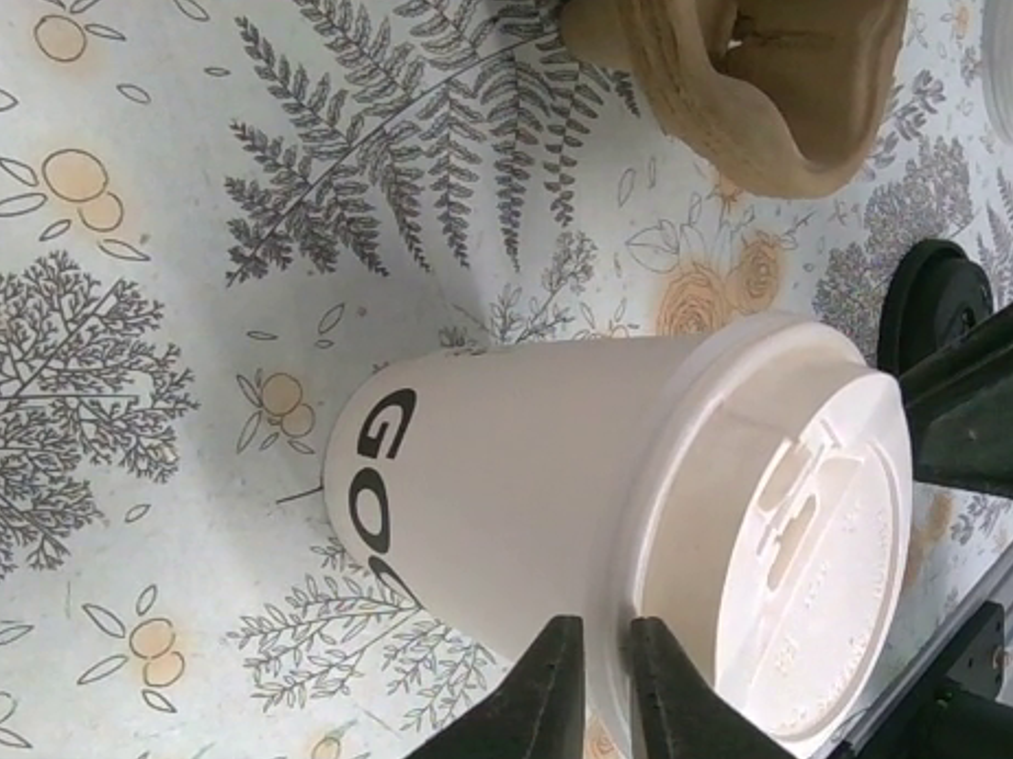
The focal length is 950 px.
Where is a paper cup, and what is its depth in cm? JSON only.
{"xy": [608, 481], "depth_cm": 15.6}
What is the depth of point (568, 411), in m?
0.175
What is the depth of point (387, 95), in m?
0.225
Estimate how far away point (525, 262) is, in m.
0.265
